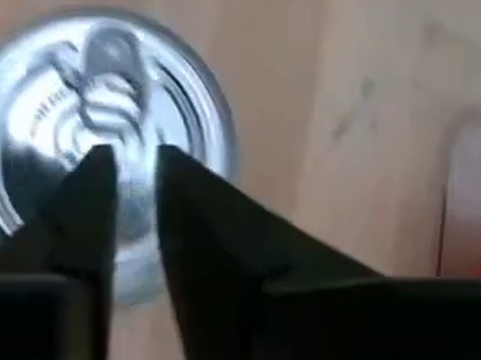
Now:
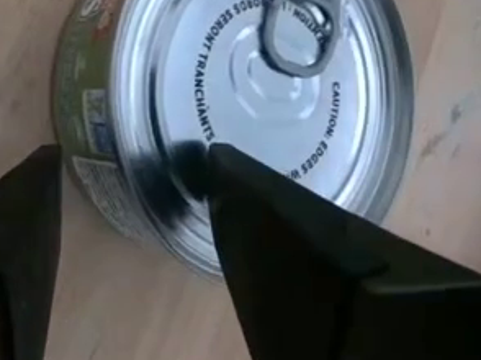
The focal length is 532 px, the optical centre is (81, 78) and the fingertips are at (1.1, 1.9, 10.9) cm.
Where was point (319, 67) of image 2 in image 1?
[141, 116]
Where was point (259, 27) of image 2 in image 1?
[78, 106]
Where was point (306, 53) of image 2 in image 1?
[129, 107]
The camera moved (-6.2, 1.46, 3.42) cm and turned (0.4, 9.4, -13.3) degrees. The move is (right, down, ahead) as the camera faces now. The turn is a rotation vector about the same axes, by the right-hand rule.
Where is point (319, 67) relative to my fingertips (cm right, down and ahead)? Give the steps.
Same point in image 1: (141, 116)
Lens distortion: small
Without the rotation = (141, 116) rotated by (-0.4, -9.4, 13.3) degrees = (43, 122)
Parallax in x = 43 - 319 = -276 px
Pixels from centre = 43 - 81 = -38 px
Depth = (focal length * move right - pixels from centre * move ahead) / parallax = (532 * (-6.2) - (-38) * 3.42) / (-276) = (-3298.4 - (-129.96)) / (-276) = -3168.44 / (-276) = 11.5 cm
Right of the camera = (x - centre x) * depth / focal length = (319 - 81) * 11.5 / 532 = 5.1 cm
Down from the camera = (y - centre y) * depth / focal length = (67 - 78) * 11.5 / 532 = -0.2 cm
Offset = (right, down, depth) - fingertips = (5.1, -0.2, 11.5) - (1.1, 1.9, 10.9) = (4.0, -2.1, 0.6) cm
Between the fingers? maybe
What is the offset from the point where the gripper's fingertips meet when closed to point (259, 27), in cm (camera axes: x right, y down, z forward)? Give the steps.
Same point in image 1: (78, 106)
Lens distortion: small
Without the rotation = (78, 106) rotated by (-0.4, -9.4, 13.3) degrees = (-16, 98)
Parallax in x = -16 - 259 = -275 px
Pixels from centre = -16 - 81 = -97 px
Depth = (focal length * move right - pixels from centre * move ahead) / parallax = (532 * (-6.2) - (-97) * 3.42) / (-275) = (-3298.4 - (-331.74)) / (-275) = -2966.66 / (-275) = 10.8 cm
Right of the camera = (x - centre x) * depth / focal length = (259 - 81) * 10.8 / 532 = 3.6 cm
Down from the camera = (y - centre y) * depth / focal length = (27 - 78) * 10.8 / 532 = -1.0 cm
Offset = (right, down, depth) - fingertips = (3.6, -1.0, 10.8) - (1.1, 1.9, 10.9) = (2.5, -2.9, -0.1) cm
Between the fingers? no
